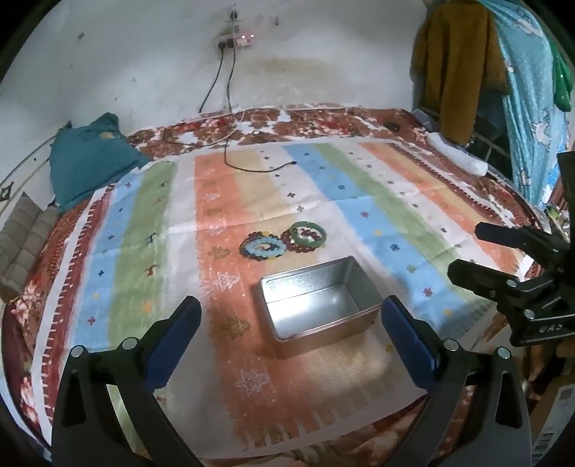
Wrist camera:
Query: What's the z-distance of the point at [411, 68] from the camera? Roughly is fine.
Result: 38 inches
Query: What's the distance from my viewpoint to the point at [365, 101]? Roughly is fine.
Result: 43 inches
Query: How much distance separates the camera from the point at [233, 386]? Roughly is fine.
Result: 9 inches
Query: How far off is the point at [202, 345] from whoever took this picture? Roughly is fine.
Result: 10 inches
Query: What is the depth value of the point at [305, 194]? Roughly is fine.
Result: 21 inches
